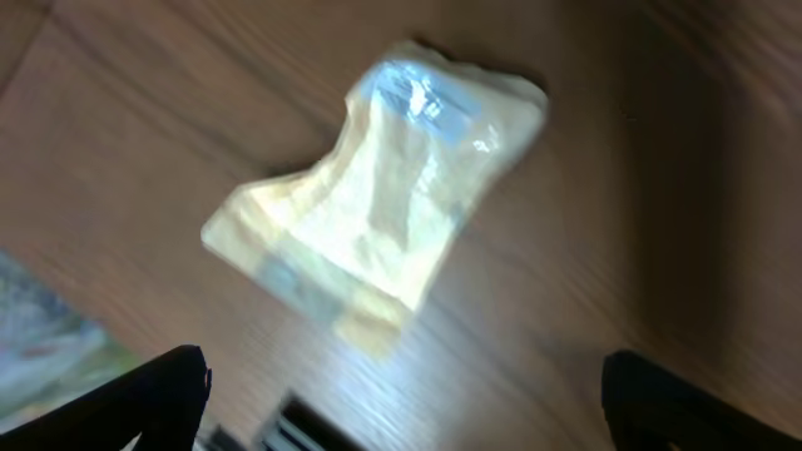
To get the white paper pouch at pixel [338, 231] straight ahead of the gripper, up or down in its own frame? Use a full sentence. To aim directly at the white paper pouch at pixel [338, 231], the end effector must shift, in its own frame, down.
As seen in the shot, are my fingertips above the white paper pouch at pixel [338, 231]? No.
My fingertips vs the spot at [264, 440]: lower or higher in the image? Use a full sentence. The fingertips are higher in the image.
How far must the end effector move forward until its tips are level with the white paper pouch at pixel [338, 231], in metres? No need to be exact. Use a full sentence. Projected onto the approach axis, the distance from the fingertips to the white paper pouch at pixel [338, 231] comes to 0.18 metres.
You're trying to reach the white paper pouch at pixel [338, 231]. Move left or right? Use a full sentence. Relative to the gripper, the white paper pouch at pixel [338, 231] is on the left.
